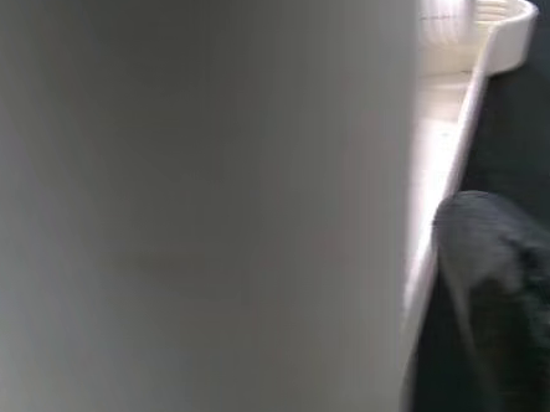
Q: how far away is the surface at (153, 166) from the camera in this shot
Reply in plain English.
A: 2.0 in, roughly.
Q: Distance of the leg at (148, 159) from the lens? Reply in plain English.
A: Roughly 2.0 in.
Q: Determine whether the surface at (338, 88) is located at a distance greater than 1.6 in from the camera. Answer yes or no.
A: Yes
